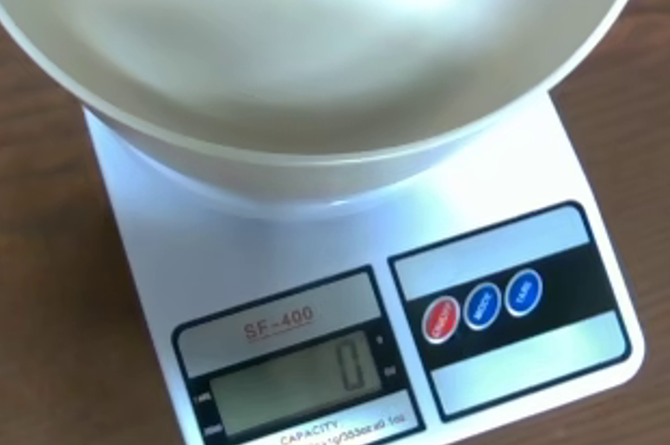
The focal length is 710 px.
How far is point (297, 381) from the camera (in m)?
0.221
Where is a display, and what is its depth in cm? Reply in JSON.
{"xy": [323, 374], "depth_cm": 22.2}
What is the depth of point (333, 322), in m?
0.223
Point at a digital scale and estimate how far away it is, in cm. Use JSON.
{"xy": [379, 327], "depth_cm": 22.4}
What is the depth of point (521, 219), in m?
0.229
